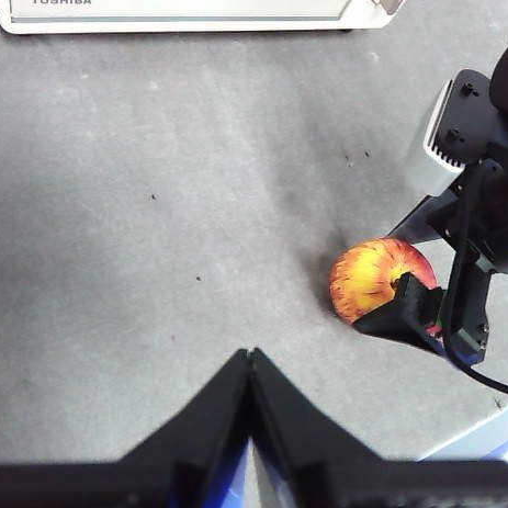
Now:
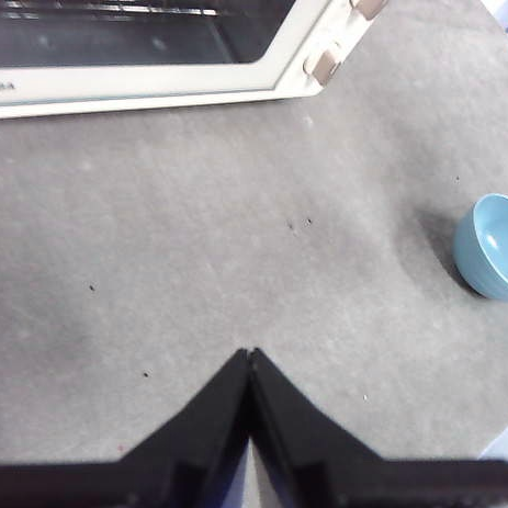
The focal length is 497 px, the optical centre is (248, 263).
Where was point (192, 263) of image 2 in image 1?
[247, 184]
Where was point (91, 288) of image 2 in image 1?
[153, 197]
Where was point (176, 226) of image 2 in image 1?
[233, 148]
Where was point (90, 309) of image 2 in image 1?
[151, 216]
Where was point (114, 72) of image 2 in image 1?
out of view
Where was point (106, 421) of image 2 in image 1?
[161, 314]
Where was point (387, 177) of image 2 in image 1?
hidden
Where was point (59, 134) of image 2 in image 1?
[130, 54]
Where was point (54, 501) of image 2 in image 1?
on the gripper
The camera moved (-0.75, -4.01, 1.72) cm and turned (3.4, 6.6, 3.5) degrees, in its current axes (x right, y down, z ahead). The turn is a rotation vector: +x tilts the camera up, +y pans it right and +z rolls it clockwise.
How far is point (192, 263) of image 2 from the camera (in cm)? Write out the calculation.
Same point in image 1: (247, 184)
Lens distortion: small
Corrected for the turn = (247, 184) rotated by (-3.4, -6.6, -3.5) degrees = (186, 215)
Parallax in y = 215 - 263 = -48 px
Pixels from centre = 215 - 263 = -48 px
Depth = (focal length * move down - pixels from centre * move ahead) / parallax = (497 * (-4.01) - (-48) * 1.72) / (-48) = (-1992.97 - (-82.56)) / (-48) = -1910.41 / (-48) = 39.8 cm
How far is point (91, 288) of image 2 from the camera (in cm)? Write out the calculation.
Same point in image 1: (153, 197)
Lens distortion: small
Corrected for the turn = (153, 197) rotated by (-3.4, -6.6, -3.5) degrees = (90, 233)
Parallax in y = 233 - 288 = -55 px
Pixels from centre = 233 - 263 = -30 px
Depth = (focal length * move down - pixels from centre * move ahead) / parallax = (497 * (-4.01) - (-30) * 1.72) / (-55) = (-1992.97 - (-51.6)) / (-55) = -1941.37 / (-55) = 35.3 cm
